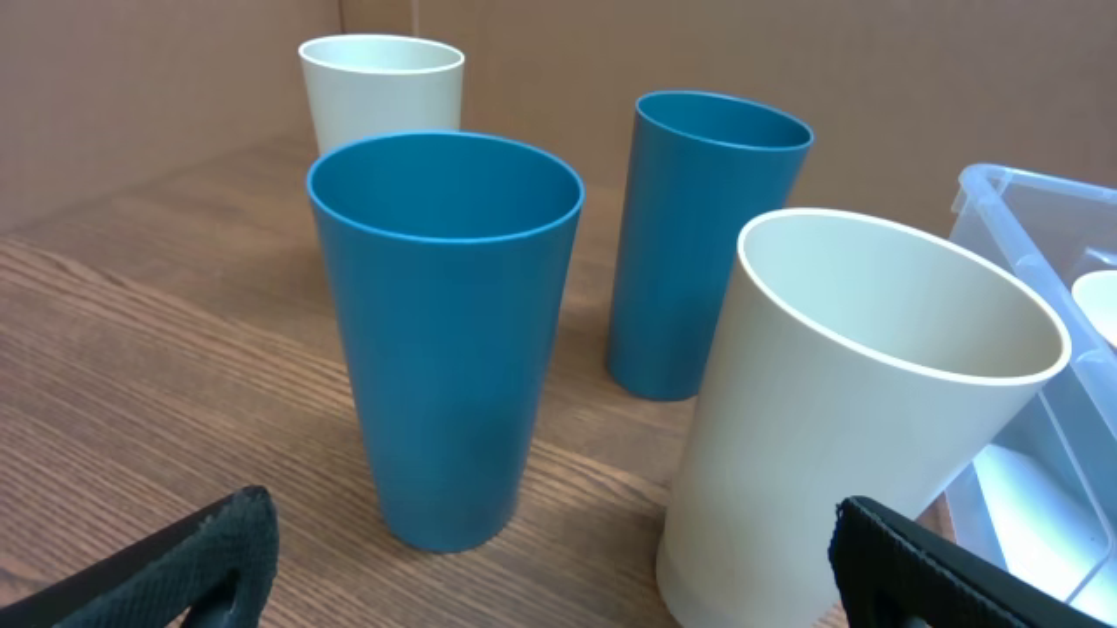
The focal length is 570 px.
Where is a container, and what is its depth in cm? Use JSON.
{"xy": [1034, 494], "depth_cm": 32.2}
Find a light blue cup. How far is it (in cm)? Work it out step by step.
Position in the image: (447, 208)
Opposite edges: (433, 131), (514, 501)
Size in the image = √((514 - 433)² + (501 - 131)²) = 379 px
Real size ≈ 16.5 cm
Depth = focal length · real size / size in the image = 570 · 16.5 / 379 = 24.8 cm
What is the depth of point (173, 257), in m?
0.428
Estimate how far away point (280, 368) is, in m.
0.342
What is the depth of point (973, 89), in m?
0.460
